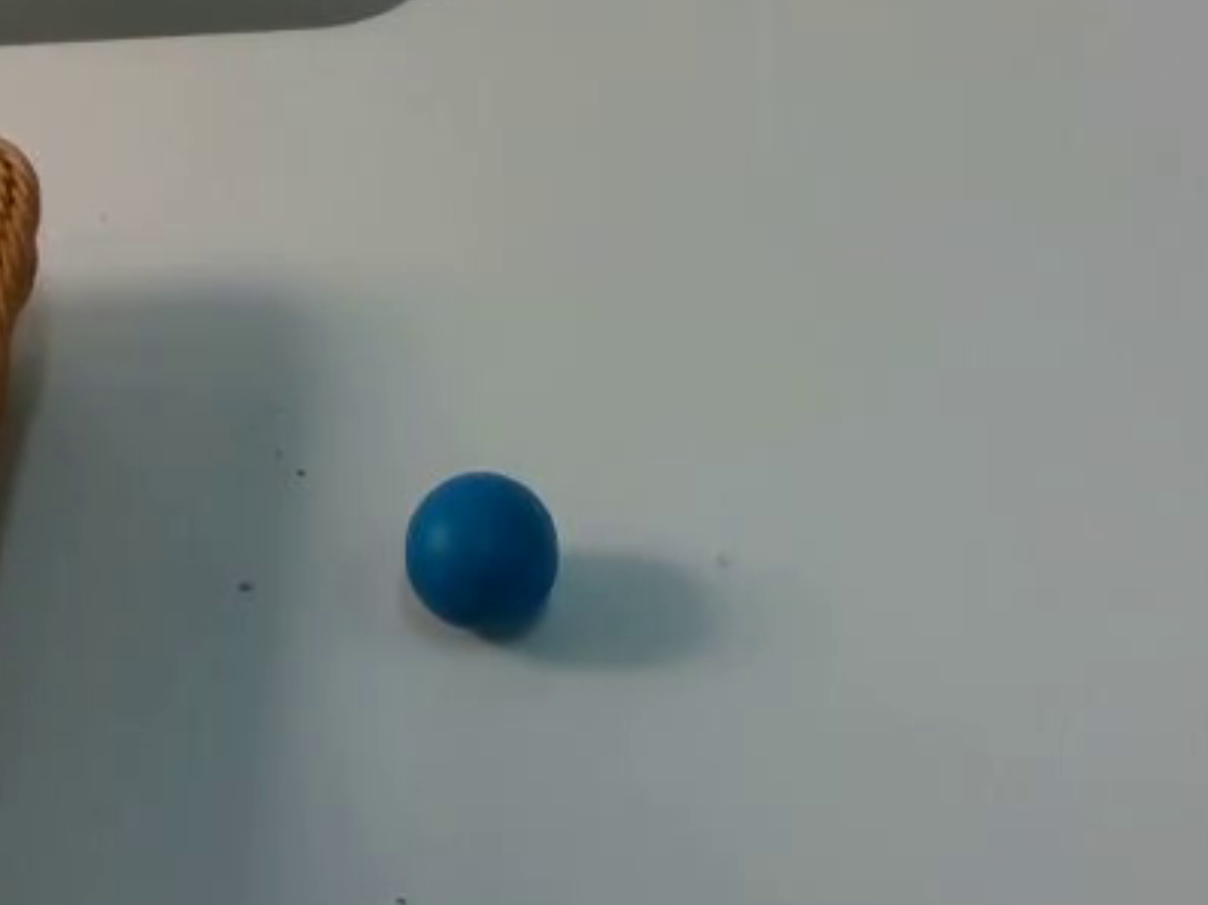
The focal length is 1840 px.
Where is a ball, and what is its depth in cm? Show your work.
Position in the image: (482, 555)
Edges: (482, 473), (482, 637)
Size in pixels = 637 - 473 = 164 px
Real size ≈ 4.2 cm
Distance = focal length × real size / size in pixels = 1840 × 4.2 / 164 = 47.1 cm
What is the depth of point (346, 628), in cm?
49.5
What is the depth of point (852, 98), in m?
0.64
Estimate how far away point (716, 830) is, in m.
0.44
